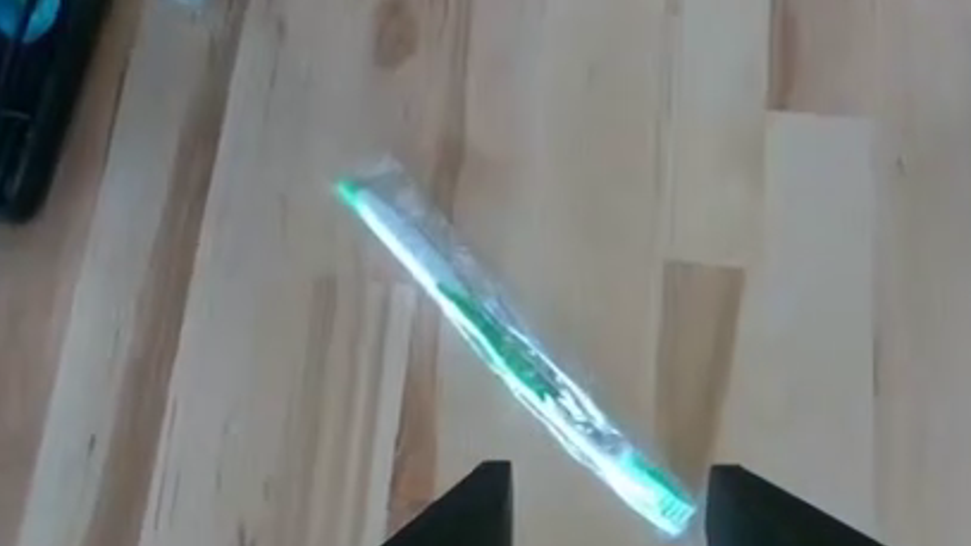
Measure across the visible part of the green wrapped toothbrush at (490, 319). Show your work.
Actual size ~ 18.4 cm
Edge pixels: (362, 175), (682, 536)
Size in the image = sqrt((682 - 362)**2 + (536 - 175)**2) = 482 px
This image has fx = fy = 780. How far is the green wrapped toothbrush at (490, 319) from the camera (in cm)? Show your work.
Distance from the camera = focal length * actual size / size in the image = 780 * 18.4 / 482 = 29.8 cm
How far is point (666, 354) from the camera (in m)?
0.29
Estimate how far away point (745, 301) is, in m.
0.30
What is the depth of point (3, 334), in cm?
29.2
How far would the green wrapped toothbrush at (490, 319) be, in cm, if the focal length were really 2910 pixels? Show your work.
Distance from the camera = focal length * actual size / size in the image = 2910 * 18.4 / 482 = 111.1 cm
